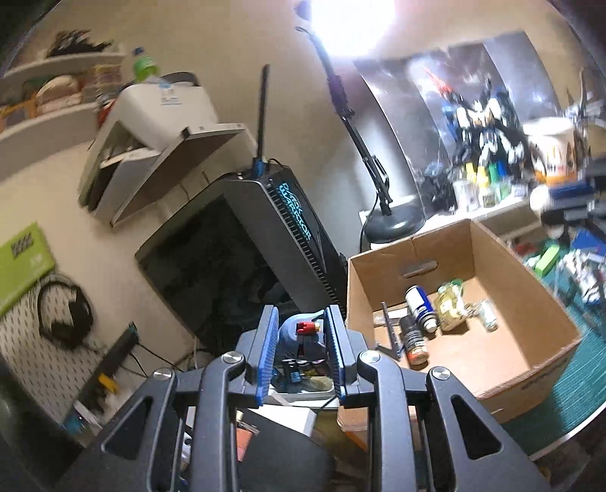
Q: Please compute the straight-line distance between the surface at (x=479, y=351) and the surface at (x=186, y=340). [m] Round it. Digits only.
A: 0.87
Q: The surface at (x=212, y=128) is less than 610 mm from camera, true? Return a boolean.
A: True
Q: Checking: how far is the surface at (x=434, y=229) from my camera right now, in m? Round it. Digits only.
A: 0.40
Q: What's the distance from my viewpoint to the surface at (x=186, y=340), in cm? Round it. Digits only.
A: 74
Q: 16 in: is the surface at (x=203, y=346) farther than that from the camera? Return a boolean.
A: True
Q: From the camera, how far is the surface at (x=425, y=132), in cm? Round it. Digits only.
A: 43
